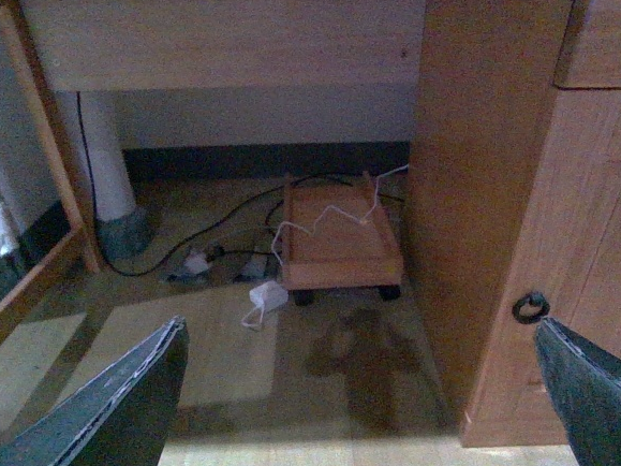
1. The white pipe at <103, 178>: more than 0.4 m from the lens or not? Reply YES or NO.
YES
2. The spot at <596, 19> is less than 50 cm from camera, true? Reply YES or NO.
YES
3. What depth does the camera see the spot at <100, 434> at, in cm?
7
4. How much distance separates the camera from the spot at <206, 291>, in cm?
99
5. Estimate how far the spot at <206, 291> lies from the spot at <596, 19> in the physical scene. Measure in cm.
86
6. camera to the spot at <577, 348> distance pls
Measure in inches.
3
